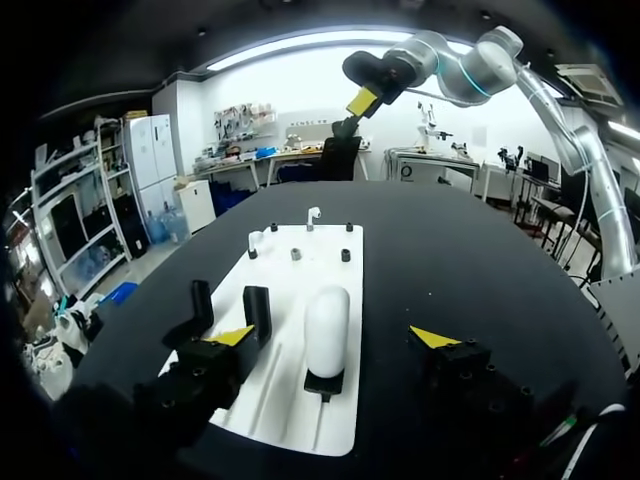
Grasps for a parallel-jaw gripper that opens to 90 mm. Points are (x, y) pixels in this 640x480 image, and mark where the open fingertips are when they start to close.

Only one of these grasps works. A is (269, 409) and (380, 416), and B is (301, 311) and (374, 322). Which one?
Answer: B

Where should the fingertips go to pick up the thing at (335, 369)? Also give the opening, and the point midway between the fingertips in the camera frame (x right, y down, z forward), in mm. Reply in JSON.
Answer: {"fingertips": [[291, 344], [366, 350]], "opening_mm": 46, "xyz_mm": [-4, 57, 116]}

